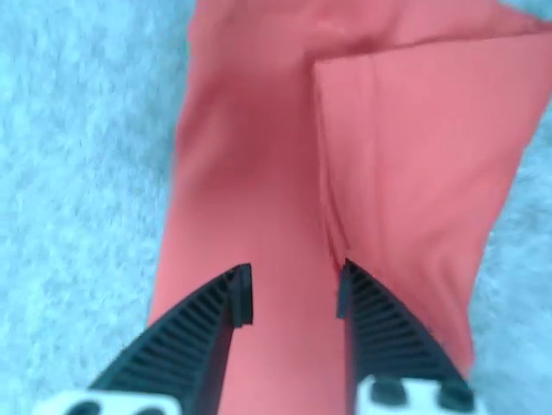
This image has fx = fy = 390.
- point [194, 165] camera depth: 7.0 inches
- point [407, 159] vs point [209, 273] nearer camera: Point [407, 159]
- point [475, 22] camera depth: 5.9 inches
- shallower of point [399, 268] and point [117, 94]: Point [399, 268]
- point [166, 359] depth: 3.5 inches
